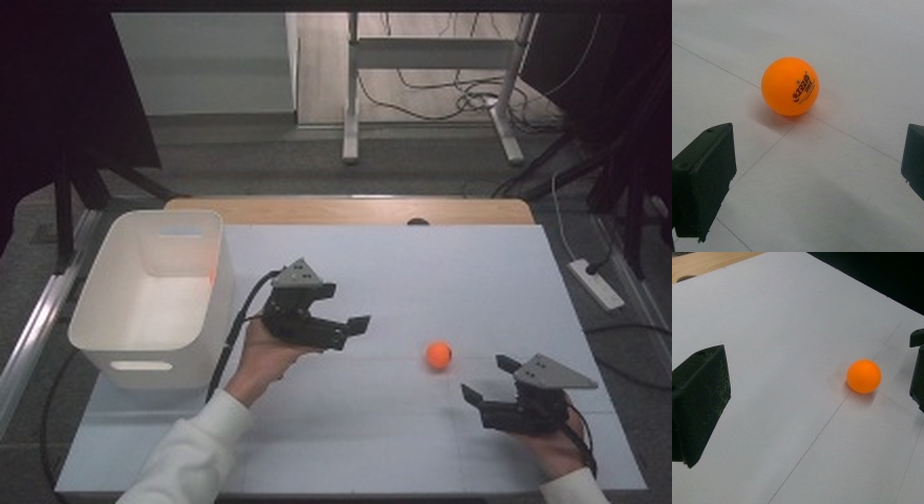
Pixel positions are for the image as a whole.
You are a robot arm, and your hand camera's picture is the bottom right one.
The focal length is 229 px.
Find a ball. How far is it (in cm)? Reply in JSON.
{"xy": [864, 376], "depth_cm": 25.5}
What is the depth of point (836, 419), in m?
0.25
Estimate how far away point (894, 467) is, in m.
0.23
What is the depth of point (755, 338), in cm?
30.0
